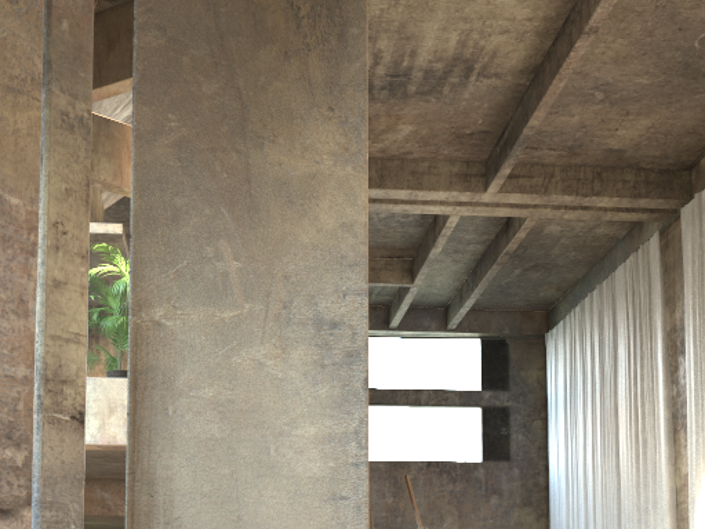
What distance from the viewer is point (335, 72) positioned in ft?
19.7

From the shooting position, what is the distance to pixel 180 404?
546cm

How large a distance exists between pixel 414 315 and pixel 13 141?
25.3 m

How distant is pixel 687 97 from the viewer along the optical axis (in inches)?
752

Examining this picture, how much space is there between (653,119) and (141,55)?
15.1m

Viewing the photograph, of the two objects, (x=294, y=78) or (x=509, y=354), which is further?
(x=509, y=354)

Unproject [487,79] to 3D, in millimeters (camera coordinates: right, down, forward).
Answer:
(1955, -2601, 18513)

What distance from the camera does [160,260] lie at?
565 cm

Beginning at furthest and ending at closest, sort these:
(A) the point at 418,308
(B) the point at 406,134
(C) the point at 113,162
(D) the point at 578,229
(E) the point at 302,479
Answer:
(A) the point at 418,308 > (D) the point at 578,229 > (B) the point at 406,134 > (C) the point at 113,162 > (E) the point at 302,479

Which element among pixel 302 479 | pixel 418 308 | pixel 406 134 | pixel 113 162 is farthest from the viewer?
pixel 418 308

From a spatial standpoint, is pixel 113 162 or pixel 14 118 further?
pixel 113 162

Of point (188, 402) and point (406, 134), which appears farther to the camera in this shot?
point (406, 134)

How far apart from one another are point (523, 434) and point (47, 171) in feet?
79.4

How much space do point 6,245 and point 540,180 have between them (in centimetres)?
1724

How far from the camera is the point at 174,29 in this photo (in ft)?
19.6

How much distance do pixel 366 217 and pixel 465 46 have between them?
12.1m

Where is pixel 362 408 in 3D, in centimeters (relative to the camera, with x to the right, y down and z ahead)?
(4, 65, 555)

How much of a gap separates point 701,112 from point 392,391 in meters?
12.3

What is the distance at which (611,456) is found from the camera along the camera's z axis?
24.3m

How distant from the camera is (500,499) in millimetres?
29313

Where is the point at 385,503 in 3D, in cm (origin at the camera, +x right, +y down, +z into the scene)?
(81, 572, 2898)

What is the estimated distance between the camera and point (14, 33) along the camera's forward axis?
17.0ft

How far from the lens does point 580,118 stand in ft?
64.9
